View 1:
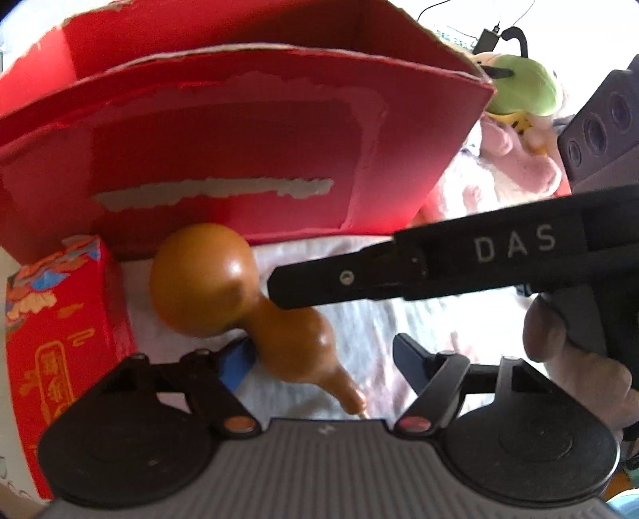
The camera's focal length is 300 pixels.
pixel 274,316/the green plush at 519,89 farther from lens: The green plush at 519,89
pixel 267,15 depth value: 7.5in
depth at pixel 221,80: 3.3in
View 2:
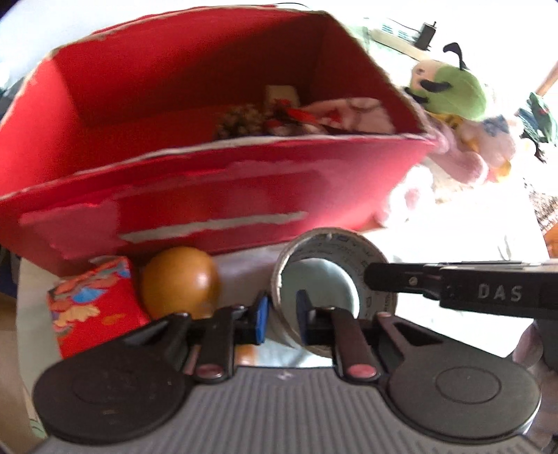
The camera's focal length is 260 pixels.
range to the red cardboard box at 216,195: 4.8in
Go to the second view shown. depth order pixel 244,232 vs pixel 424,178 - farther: Pixel 424,178
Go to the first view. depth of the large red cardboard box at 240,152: 4.6in
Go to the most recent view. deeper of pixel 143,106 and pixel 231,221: Pixel 143,106
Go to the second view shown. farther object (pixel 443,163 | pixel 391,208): Pixel 443,163
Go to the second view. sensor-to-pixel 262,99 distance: 10.9in
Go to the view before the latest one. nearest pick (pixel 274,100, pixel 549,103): Pixel 274,100
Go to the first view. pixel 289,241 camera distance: 7.5in
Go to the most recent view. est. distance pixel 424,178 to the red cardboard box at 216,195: 7.6in
